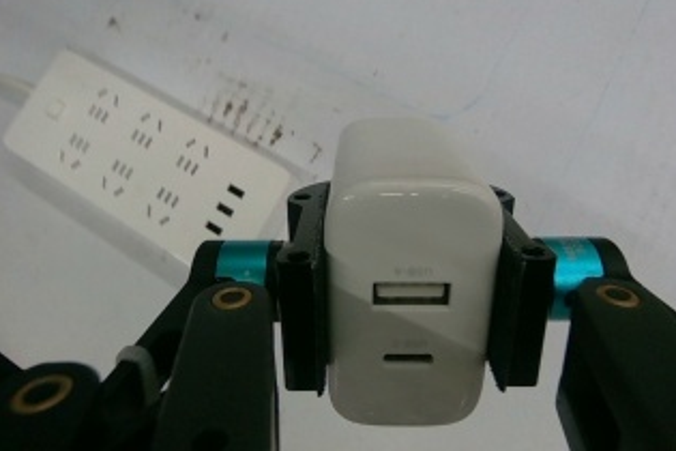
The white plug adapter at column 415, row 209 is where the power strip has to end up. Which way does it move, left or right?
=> right
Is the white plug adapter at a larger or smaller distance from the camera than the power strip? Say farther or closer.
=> closer
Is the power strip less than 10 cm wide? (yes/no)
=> yes
